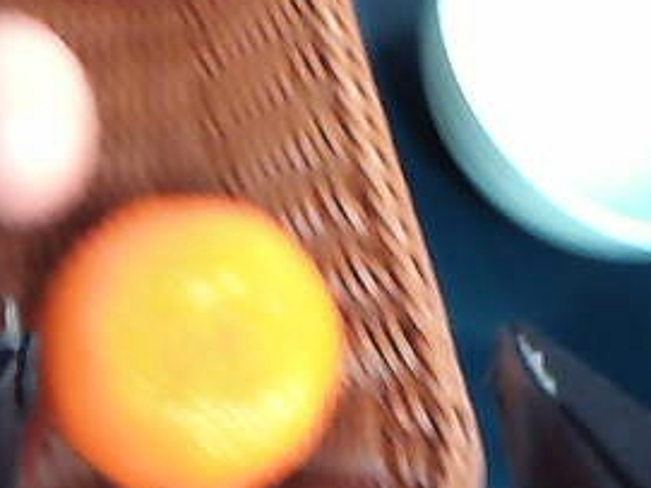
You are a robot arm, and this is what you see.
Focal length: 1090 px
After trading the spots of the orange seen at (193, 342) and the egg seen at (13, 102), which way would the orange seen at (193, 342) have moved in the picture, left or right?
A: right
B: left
B
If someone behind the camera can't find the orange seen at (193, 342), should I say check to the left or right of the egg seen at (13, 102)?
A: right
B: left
A
